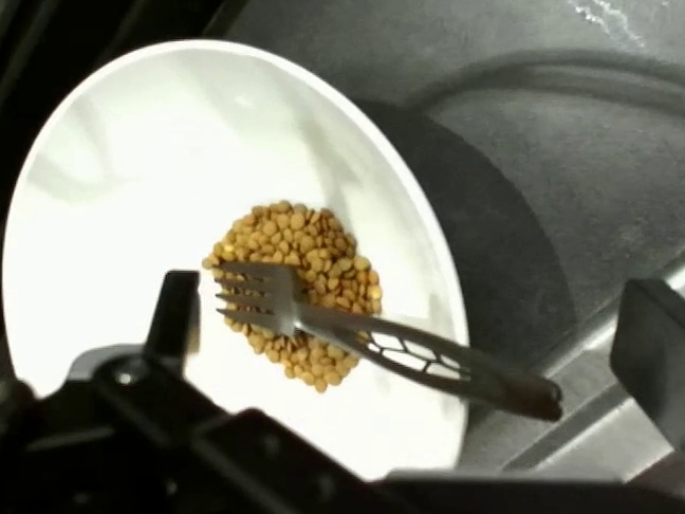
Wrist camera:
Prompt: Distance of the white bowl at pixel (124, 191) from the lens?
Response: 27.2 cm.

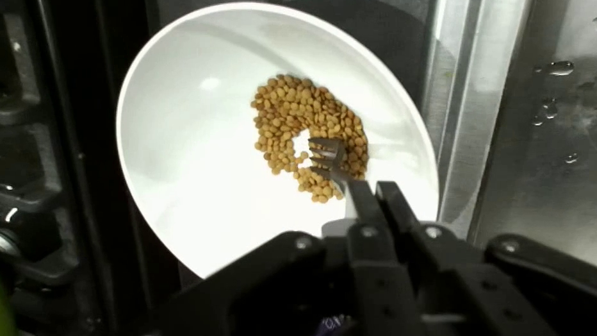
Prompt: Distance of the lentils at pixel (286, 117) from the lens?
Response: 27.6 cm.

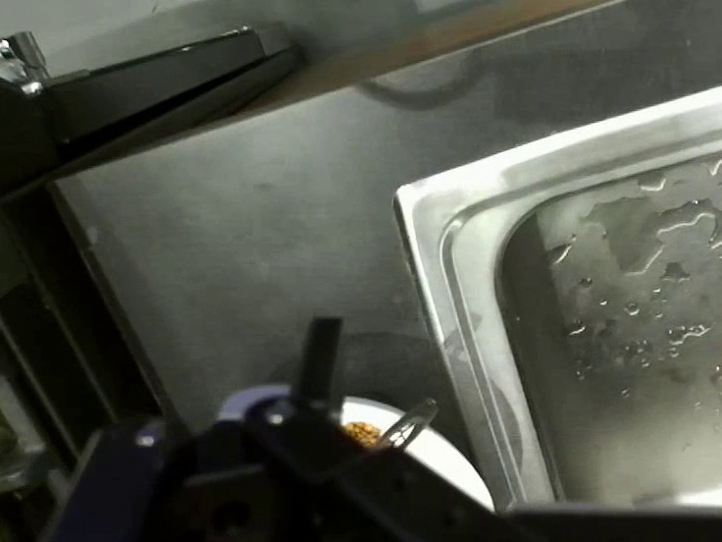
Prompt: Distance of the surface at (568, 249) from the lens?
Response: 52.8 cm.

